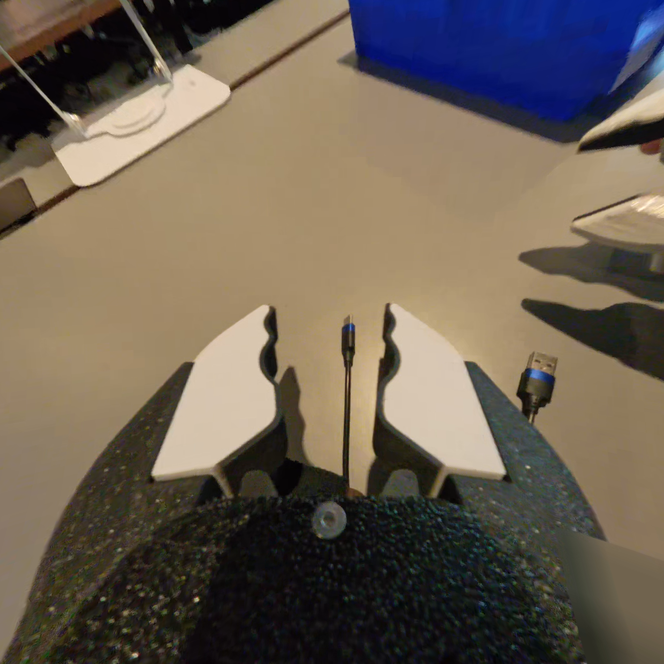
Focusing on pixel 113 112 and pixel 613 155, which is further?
pixel 113 112

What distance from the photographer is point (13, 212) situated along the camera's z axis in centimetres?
33.1

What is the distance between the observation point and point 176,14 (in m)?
1.288

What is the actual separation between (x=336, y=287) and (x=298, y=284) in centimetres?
3.1

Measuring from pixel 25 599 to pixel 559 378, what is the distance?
1.065 feet

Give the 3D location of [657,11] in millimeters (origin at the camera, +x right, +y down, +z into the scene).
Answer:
(233, -229, 199)

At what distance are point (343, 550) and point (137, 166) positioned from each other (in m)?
0.434

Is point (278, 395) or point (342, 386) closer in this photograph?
point (278, 395)

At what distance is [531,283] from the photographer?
0.608 ft

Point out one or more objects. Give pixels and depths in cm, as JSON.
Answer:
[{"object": "larger flat USB plug", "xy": [537, 377], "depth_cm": 15.3}]

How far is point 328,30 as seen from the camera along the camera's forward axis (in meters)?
0.395

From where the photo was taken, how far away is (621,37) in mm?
183

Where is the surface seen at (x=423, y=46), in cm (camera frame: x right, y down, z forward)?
(9.3, -28.8, 28.1)

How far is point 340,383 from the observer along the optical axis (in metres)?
0.179

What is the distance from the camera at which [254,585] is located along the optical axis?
43 mm

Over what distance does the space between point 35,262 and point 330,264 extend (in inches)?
12.17

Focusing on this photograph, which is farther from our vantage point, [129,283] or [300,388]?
[129,283]

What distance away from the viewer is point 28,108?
4.429 feet
